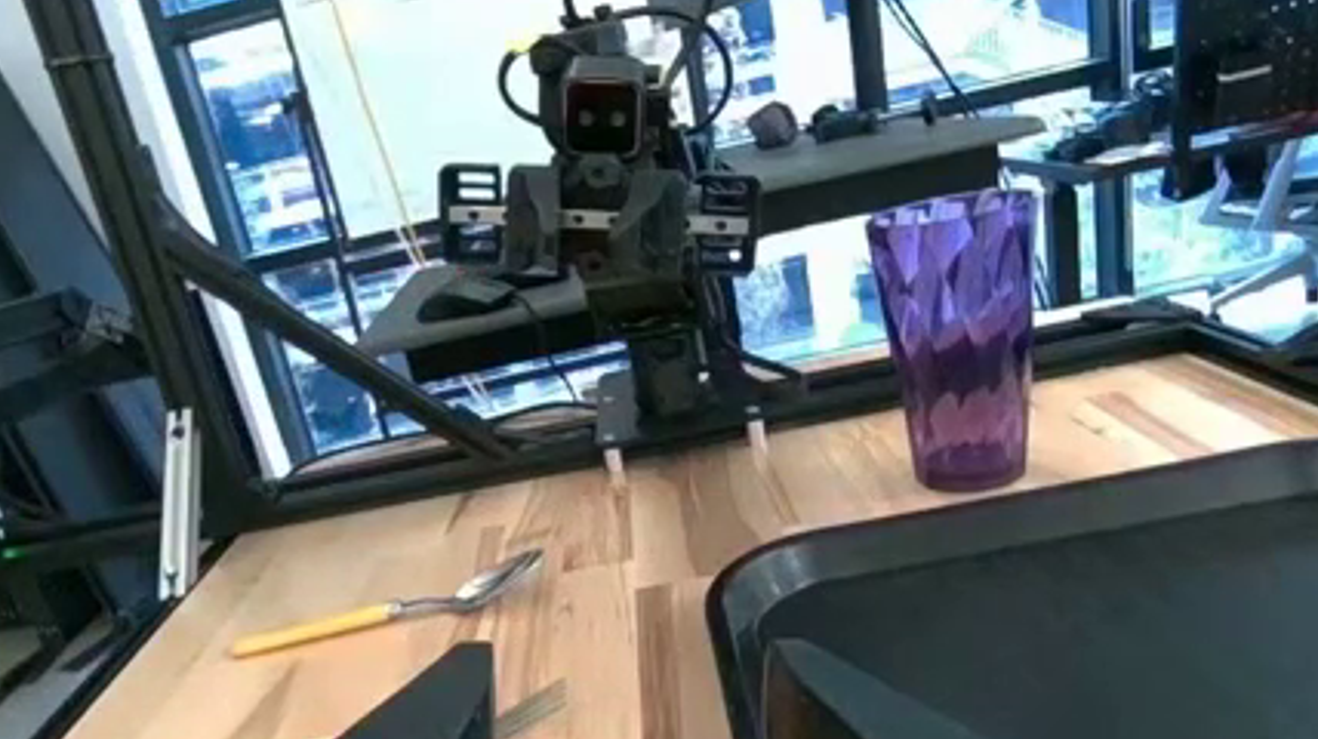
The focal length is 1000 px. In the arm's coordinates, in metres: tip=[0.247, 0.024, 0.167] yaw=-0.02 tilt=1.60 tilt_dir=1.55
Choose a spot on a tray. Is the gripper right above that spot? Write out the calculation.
Tray: pixel (1122, 697)
Spot straight below the gripper: below the image
Error right in the image ≈ 0.173 m
Error up in the image ≈ 0.237 m
Image right, in the arm's axes = (cos(yaw), sin(yaw)) = (cos(-0.02), sin(-0.02)) = (1.000, -0.020)
Image up, in the arm's axes = (-sin(yaw), cos(yaw)) = (0.020, 1.000)
Move = error right · image right + error up · image up = 0.173 · (1.000, -0.020) + 0.237 · (0.020, 1.000) = (0.178, 0.234) m
Target = tip + move = (0.247, 0.024) + (0.178, 0.234) = (0.425, 0.258) m
Distance to move = √(0.178² + 0.234²) = 0.294 m
Lined up (within 0.02 m)? 0.294 ≥ 0.02, so no
